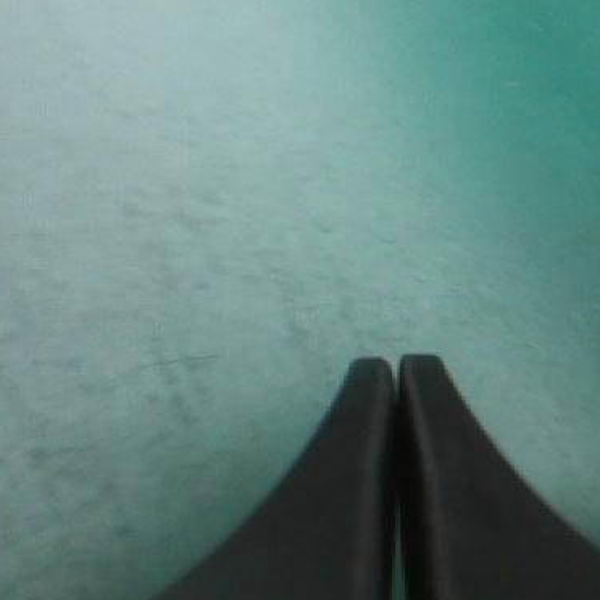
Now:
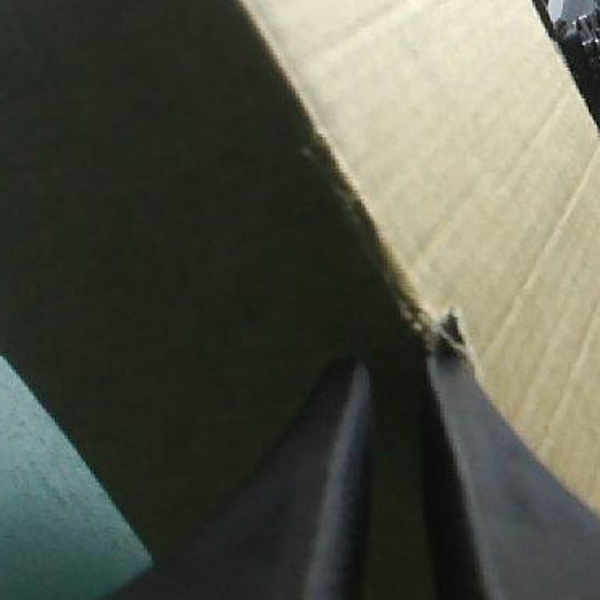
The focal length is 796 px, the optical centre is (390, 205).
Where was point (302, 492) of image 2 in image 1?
on the gripper
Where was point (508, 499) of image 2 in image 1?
on the gripper
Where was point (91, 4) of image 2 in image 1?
out of view
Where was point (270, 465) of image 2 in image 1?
on the gripper
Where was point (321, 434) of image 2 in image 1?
on the gripper
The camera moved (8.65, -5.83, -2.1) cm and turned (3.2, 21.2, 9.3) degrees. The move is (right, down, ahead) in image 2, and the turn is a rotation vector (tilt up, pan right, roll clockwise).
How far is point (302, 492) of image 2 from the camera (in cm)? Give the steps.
In image 1: it moves with the camera, so can't triangulate
Estimated depth ≈ 8.0 cm
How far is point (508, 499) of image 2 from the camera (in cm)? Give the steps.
In image 1: it moves with the camera, so can't triangulate
Estimated depth ≈ 7.9 cm
